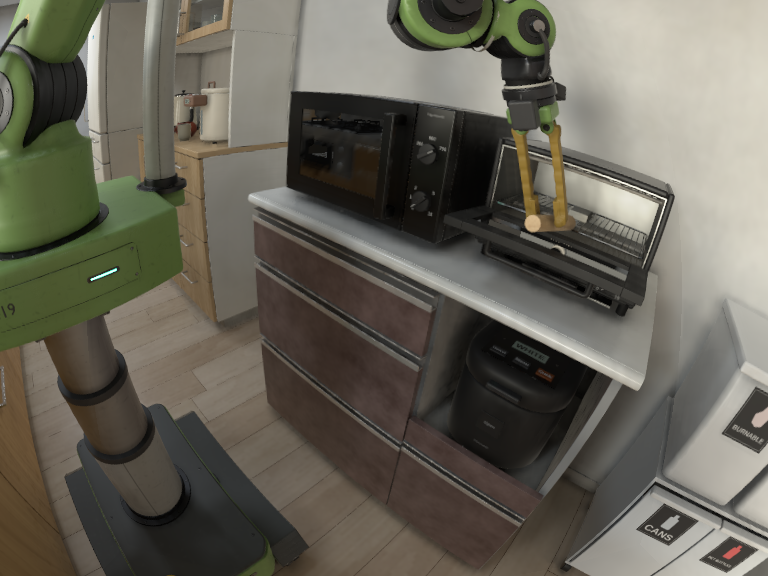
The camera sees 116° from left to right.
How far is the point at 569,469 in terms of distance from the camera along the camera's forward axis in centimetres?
114.3

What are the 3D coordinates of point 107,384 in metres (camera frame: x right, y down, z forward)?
(-0.464, 0.162, 0.505)

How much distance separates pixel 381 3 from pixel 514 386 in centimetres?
125.2

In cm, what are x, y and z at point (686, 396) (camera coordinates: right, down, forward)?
(72.8, 26.1, 68.3)

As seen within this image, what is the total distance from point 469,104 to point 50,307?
1.093 metres

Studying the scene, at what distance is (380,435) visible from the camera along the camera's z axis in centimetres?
89.2

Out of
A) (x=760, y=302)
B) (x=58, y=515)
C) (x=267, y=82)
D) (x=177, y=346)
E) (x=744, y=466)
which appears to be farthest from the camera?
(x=177, y=346)

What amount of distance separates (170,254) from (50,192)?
0.634 feet

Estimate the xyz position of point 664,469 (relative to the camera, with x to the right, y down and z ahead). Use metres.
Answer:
(0.600, 0.388, 0.590)

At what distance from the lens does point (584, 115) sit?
80.7 centimetres

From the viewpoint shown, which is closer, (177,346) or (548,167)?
(548,167)

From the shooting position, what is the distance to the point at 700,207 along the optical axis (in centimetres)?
68.0

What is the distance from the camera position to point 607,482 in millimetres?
958

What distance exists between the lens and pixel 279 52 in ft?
4.311

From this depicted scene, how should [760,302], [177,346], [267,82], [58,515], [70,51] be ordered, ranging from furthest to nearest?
[177,346] → [267,82] → [58,515] → [760,302] → [70,51]

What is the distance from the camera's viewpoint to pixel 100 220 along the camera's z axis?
15.37 inches

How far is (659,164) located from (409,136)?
2.060ft

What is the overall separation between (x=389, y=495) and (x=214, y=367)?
928 millimetres

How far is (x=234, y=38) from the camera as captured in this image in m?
1.142

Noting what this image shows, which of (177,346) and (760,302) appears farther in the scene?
(177,346)

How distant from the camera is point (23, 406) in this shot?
90.7 cm

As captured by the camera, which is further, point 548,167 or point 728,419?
point 548,167

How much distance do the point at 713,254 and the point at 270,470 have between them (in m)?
1.431
